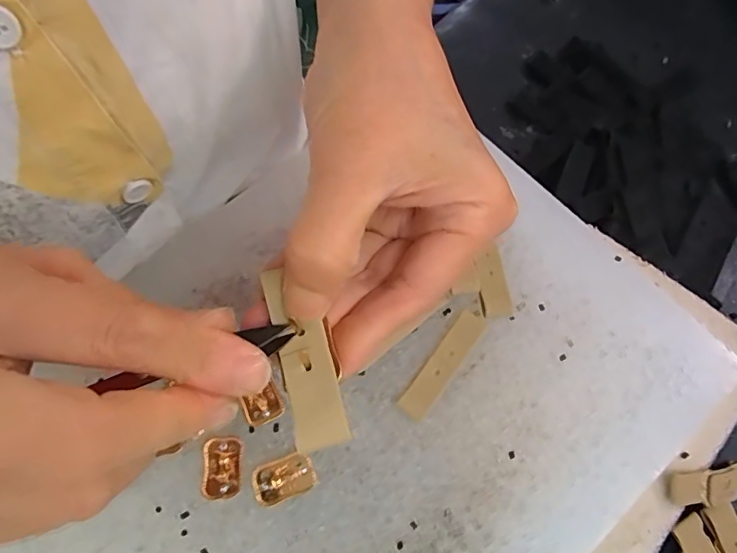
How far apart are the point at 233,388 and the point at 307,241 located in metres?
0.05

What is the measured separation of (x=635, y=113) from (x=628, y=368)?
19.0cm

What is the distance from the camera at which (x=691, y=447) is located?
23.9 cm

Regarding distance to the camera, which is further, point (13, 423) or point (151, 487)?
point (151, 487)

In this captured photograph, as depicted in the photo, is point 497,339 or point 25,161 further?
point 497,339

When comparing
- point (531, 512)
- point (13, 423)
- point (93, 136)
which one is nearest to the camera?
point (13, 423)

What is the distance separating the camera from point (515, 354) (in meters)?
0.25

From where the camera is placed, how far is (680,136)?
33.1cm

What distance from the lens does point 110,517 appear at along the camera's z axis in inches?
9.25

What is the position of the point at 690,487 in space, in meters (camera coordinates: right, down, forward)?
(0.162, 0.106, 0.237)

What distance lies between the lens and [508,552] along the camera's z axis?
217mm

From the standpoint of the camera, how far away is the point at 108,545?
23.1 centimetres

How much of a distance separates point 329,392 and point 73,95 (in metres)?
0.14

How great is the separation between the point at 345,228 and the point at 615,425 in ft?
0.59

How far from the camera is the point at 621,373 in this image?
24.4 centimetres

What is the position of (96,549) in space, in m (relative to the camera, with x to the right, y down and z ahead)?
(-0.120, 0.122, 0.231)

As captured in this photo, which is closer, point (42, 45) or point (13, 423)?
point (13, 423)

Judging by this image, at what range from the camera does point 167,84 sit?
0.21 metres

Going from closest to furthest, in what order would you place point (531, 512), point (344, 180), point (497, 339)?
point (344, 180)
point (531, 512)
point (497, 339)

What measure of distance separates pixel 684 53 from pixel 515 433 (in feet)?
1.03

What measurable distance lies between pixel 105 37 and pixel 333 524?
214 mm

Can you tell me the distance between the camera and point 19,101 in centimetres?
18.3

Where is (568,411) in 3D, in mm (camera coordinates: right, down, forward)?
(99, 67, 240)
